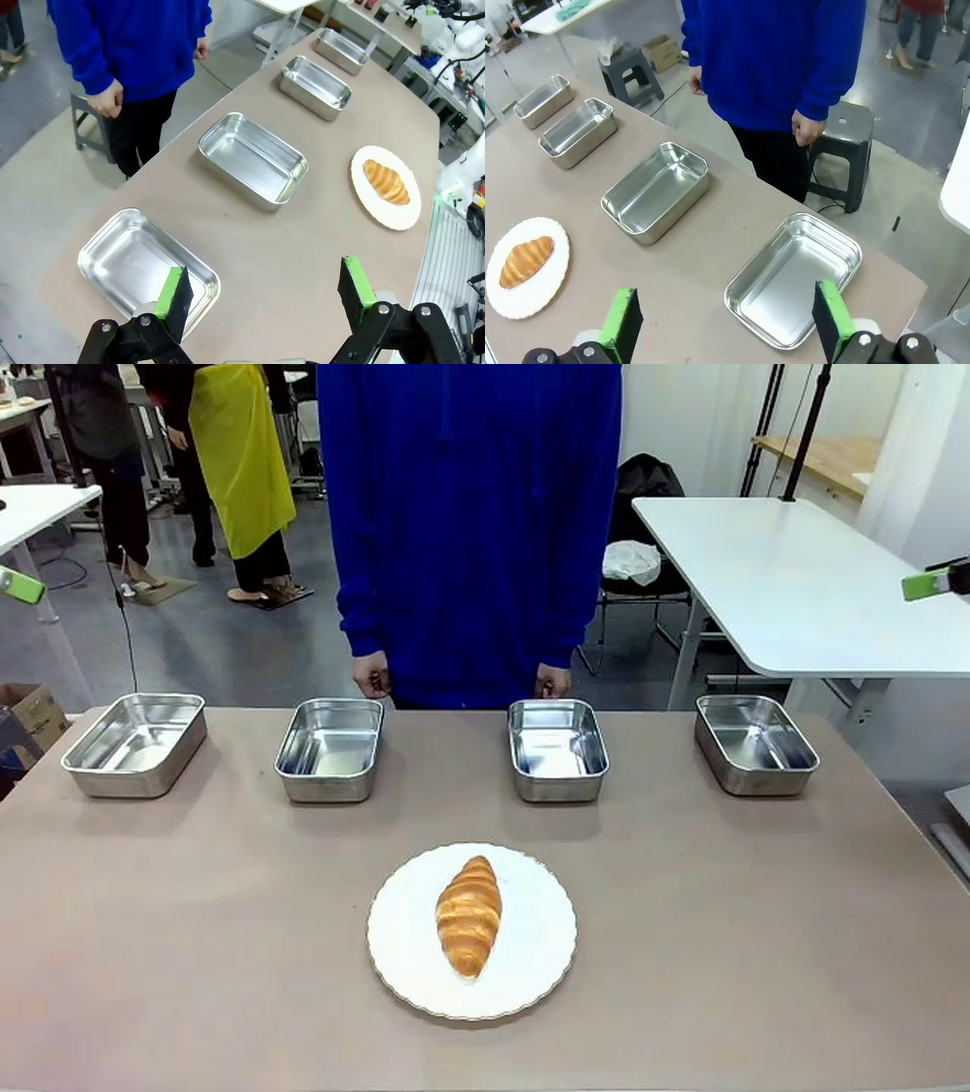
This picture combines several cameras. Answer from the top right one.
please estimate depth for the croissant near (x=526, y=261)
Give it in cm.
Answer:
About 56 centimeters.
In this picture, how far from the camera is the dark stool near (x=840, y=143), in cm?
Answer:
About 120 centimeters.
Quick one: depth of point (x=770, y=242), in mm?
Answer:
About 476 millimeters.
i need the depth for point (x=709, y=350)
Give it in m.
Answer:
About 0.43 meters.
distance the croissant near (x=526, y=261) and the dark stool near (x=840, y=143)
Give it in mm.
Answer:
About 1083 millimeters.
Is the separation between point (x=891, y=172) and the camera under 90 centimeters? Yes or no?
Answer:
No.
